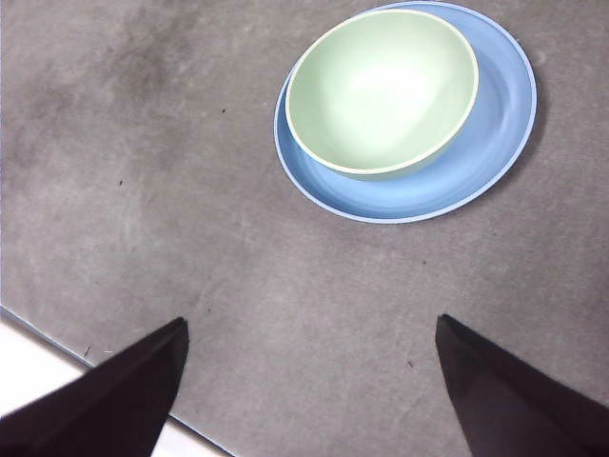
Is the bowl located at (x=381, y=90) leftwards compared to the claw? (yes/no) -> No.
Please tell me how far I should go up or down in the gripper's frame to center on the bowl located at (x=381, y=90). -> Go 4.8 cm up.
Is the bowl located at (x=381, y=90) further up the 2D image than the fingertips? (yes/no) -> Yes.
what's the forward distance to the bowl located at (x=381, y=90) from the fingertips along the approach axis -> The bowl located at (x=381, y=90): 28.3 cm.
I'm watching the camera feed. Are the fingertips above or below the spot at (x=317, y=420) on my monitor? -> The fingertips appear above the spot at (x=317, y=420) in the camera image.
